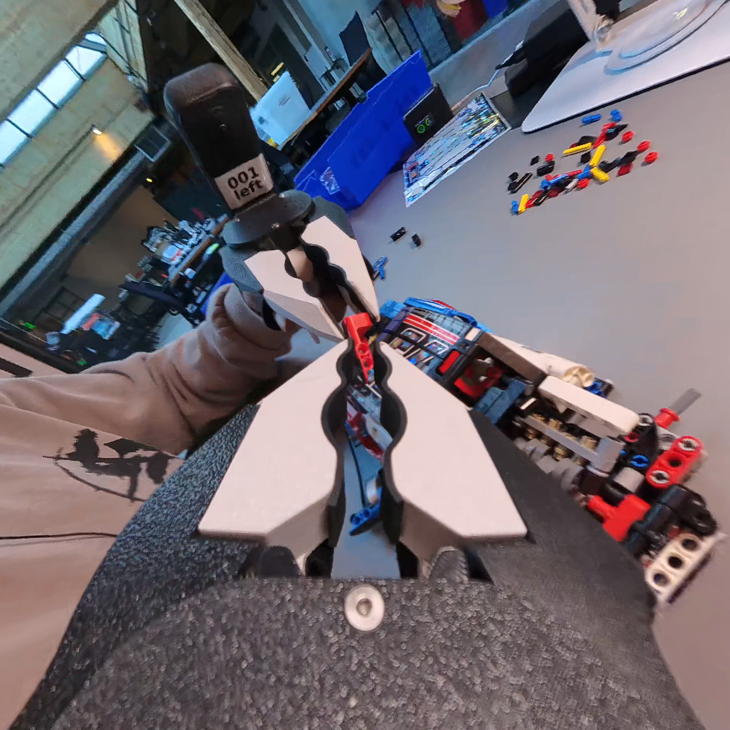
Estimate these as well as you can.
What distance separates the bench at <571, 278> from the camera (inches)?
9 inches
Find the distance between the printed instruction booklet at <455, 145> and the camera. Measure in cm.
52 centimetres
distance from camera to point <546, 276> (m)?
0.26 metres
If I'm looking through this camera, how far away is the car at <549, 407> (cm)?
16 centimetres
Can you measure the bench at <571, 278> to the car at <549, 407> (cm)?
12 centimetres
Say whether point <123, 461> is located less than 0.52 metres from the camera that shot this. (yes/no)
yes
